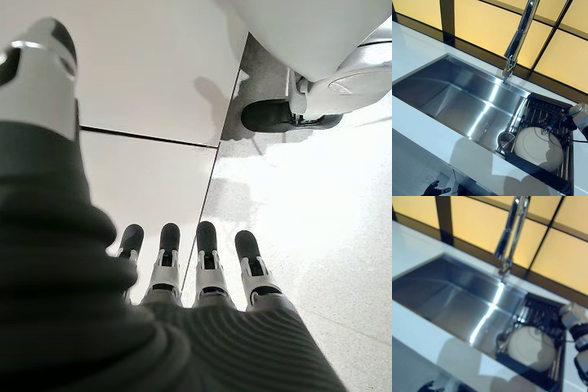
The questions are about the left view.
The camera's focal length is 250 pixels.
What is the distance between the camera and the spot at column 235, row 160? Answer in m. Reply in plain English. Measured from the camera, the spot at column 235, row 160 is 0.619 meters away.
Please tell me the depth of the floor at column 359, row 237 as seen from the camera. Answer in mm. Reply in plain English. The distance from the camera to the floor at column 359, row 237 is 568 millimeters.
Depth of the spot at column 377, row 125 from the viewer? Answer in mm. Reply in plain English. Seen from the camera, the spot at column 377, row 125 lies at a depth of 526 millimeters.
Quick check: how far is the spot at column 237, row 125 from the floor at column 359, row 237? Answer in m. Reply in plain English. The floor at column 359, row 237 lies at a distance from the spot at column 237, row 125 of about 0.344 meters.
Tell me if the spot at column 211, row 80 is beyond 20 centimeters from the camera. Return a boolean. true
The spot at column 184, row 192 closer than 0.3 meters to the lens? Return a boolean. false
